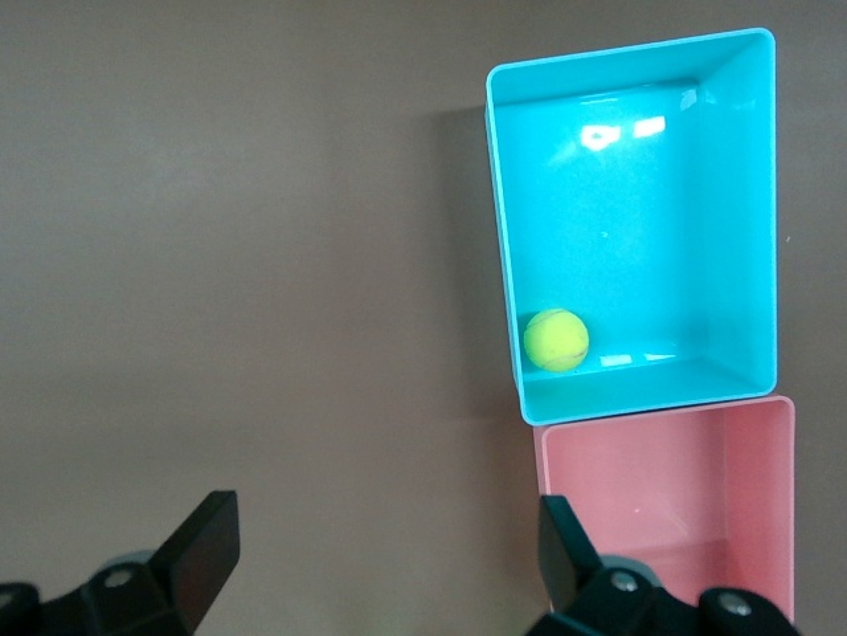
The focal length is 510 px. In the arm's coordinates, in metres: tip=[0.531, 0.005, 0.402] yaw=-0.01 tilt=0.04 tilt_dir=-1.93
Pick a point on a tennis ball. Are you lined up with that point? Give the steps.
Tennis ball: at (556, 339)
Spot straight below the gripper: (418, 317)
Offset right in the picture: about 0.138 m
Offset up in the picture: about -0.015 m
Picture right, in the arm's axes = (cos(yaw), sin(yaw)) = (cos(-0.01), sin(-0.01)) = (1.000, -0.010)
Picture up, in the arm's axes = (-sin(yaw), cos(yaw)) = (0.010, 1.000)
Move = offset right * picture right + offset up * picture up = 0.138 * (1.000, -0.010) + (-0.015) * (0.010, 1.000) = (0.138, -0.016) m
New position = tip + move = (0.531, 0.005) + (0.138, -0.016) = (0.669, -0.011) m
Distance to move = sqrt(0.138^2 + (-0.016)^2) = 0.139 m
Lined up (within 0.02 m)? 0.139 >= 0.02, so no
